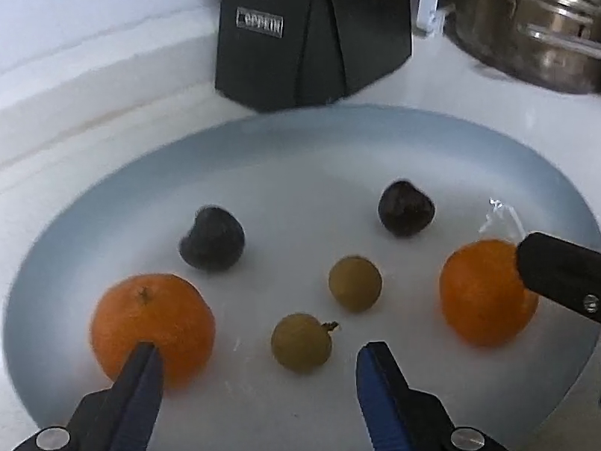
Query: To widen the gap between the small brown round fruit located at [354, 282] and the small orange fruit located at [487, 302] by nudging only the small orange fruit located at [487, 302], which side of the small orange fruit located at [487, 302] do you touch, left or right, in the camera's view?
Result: left
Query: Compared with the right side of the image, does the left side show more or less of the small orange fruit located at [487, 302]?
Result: less
